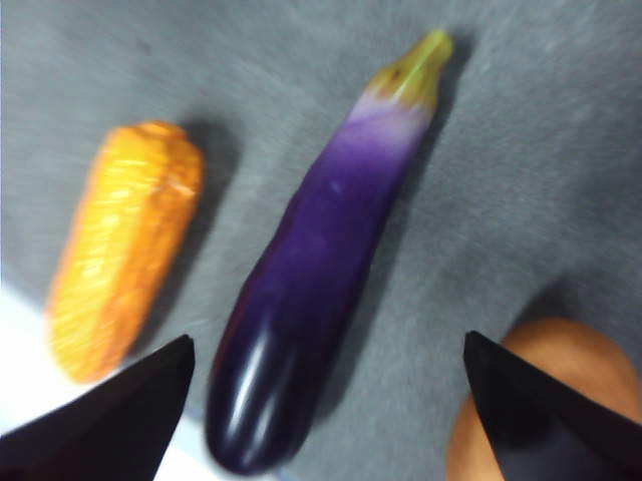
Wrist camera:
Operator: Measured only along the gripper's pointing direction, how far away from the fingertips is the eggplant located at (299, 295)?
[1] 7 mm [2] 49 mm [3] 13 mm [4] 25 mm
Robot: 2
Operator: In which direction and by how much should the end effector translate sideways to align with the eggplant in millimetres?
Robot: 12 mm left
